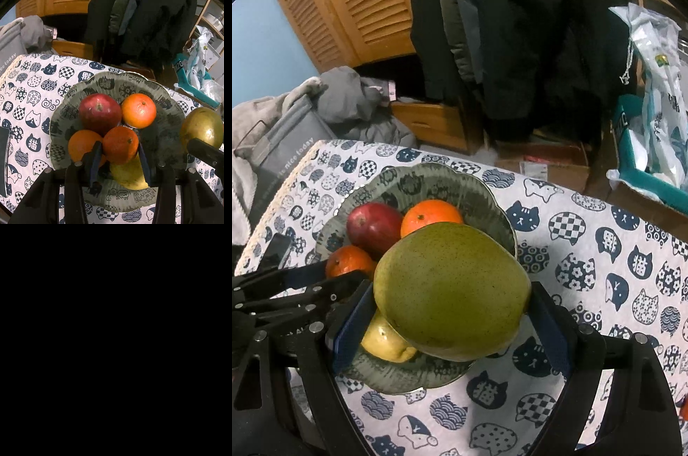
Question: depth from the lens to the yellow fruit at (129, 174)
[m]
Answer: around 0.123 m

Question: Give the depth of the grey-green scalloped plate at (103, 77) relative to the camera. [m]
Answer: around 0.233 m

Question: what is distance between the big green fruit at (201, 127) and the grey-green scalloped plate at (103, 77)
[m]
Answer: around 0.212 m

